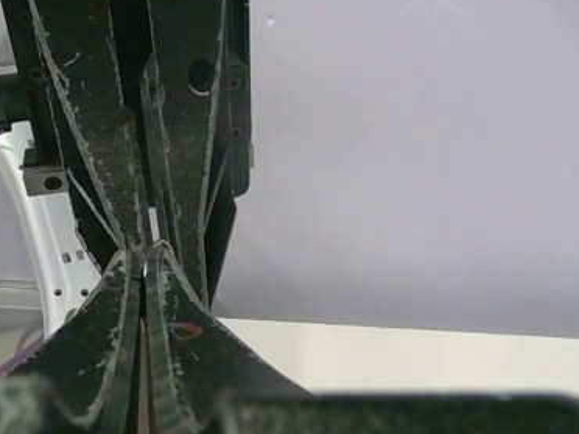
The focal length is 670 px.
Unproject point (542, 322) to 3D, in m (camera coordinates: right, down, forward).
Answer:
(0.265, 0.113, 0.800)

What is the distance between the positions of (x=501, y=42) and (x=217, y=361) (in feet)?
2.095

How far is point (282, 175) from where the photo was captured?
718 millimetres

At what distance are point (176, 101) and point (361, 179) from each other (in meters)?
0.561

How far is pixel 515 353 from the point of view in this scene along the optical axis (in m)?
0.714

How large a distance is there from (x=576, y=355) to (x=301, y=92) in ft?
1.201

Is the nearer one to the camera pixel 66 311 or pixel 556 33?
pixel 66 311

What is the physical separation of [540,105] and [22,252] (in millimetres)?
568

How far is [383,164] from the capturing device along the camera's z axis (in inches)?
28.14

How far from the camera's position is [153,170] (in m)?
0.171

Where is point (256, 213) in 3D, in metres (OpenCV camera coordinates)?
(-0.039, -0.004, 0.737)

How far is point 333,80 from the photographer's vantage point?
0.674m

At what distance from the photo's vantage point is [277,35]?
2.140ft

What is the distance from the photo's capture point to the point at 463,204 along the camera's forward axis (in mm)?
737

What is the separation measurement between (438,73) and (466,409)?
0.669m

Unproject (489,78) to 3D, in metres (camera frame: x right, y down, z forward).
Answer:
(0.184, -0.132, 0.679)

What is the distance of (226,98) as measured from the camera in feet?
0.643

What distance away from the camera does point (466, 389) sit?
65.9 cm

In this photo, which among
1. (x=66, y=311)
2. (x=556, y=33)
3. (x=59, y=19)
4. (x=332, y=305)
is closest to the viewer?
(x=59, y=19)

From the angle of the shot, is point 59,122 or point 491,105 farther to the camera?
point 491,105

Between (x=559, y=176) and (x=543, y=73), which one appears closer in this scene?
(x=543, y=73)

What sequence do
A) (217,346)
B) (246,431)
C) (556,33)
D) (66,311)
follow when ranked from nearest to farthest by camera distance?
(246,431) < (217,346) < (66,311) < (556,33)

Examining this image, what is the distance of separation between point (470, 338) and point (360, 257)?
0.439 ft
